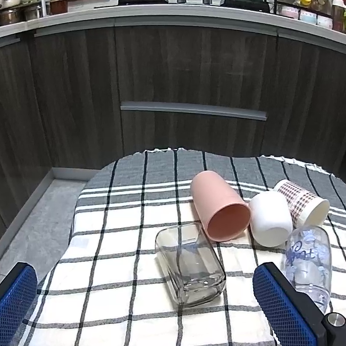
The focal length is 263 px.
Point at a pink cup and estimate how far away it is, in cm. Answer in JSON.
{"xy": [218, 207], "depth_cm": 34.9}
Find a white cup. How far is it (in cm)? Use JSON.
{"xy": [270, 217], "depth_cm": 34.4}
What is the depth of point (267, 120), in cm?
94.6
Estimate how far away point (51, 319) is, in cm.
28.6
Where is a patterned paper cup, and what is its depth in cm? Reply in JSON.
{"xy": [304, 202], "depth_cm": 36.0}
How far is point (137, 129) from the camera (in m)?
1.081
